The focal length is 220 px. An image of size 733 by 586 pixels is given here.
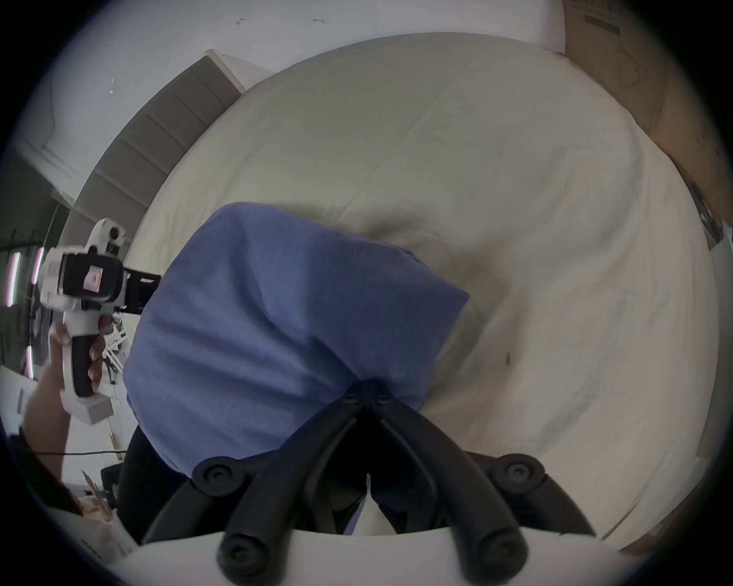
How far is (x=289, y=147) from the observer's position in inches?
8.13

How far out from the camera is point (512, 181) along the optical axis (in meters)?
0.112

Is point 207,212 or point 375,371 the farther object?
point 207,212

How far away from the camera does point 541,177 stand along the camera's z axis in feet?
0.348

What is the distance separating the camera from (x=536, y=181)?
0.350 ft

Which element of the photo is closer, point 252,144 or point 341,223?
point 341,223

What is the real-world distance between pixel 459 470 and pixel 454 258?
98mm

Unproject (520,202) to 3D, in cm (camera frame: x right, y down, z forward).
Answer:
(9.7, -5.8, 10.7)

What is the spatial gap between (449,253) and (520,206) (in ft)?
0.199

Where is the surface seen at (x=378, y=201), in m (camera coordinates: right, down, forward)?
(0.008, -0.062, 0.138)

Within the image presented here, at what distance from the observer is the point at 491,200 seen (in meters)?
0.113

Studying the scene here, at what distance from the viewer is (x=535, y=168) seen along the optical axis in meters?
0.109

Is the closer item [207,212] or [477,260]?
[477,260]

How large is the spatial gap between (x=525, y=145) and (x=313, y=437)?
229 millimetres

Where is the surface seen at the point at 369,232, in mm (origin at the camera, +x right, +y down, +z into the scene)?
(2, -38, 132)

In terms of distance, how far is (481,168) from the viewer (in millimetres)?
122

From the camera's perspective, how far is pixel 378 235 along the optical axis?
129 mm

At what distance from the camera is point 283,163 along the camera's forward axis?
196 mm

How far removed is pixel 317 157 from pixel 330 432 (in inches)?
8.42

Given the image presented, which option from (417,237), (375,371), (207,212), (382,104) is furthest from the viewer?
(207,212)

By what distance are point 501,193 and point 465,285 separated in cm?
7.0

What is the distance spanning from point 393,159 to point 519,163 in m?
0.098

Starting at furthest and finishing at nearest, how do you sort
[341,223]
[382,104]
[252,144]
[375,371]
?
[252,144]
[382,104]
[341,223]
[375,371]
